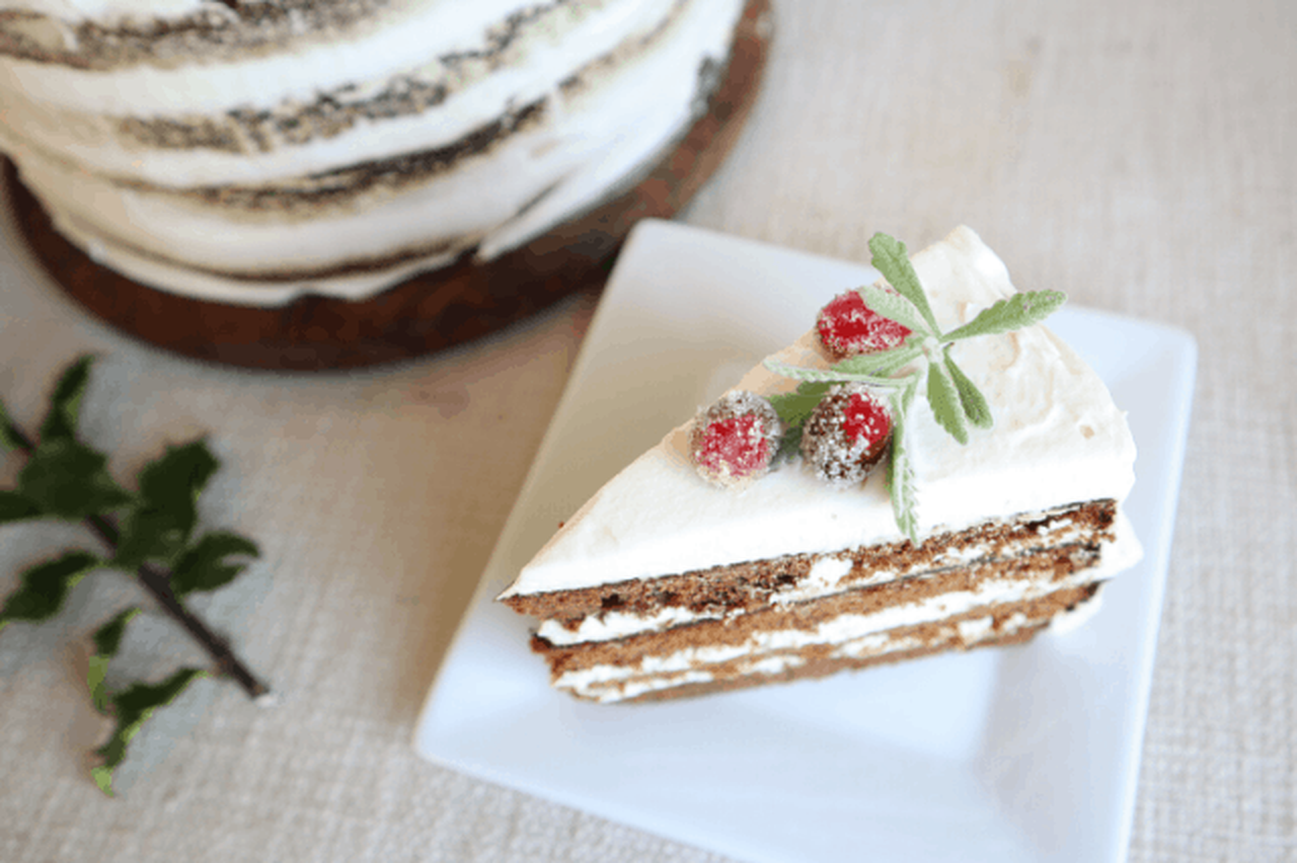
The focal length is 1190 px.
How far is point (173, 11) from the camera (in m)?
0.211
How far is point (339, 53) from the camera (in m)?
0.221
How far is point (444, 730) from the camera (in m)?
0.235
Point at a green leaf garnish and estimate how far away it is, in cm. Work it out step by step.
Location: (929, 371)
Endpoints: (783, 452), (1014, 294)
Apparent size = √((1014 - 783)² + (452 - 294)²) = 280 px
Real size ≈ 4.8 cm
Depth = focal length × real size / apparent size = 1190 × 4.8 / 280 = 20.4 cm
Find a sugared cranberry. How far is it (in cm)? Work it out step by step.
Location: (848, 434)
Endpoints: (827, 481), (866, 387)
Apparent size = √((866 - 827)² + (481 - 387)²) = 102 px
Real size ≈ 1.7 cm
Depth = focal length × real size / apparent size = 1190 × 1.7 / 102 = 19.8 cm
